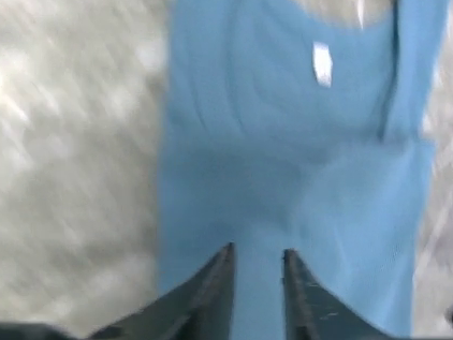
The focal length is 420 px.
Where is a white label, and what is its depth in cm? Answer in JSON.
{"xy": [323, 62], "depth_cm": 25.9}
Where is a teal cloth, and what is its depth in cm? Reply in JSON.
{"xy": [280, 161], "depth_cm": 25.5}
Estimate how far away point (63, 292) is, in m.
0.204
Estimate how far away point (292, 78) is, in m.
0.250
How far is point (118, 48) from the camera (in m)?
0.198
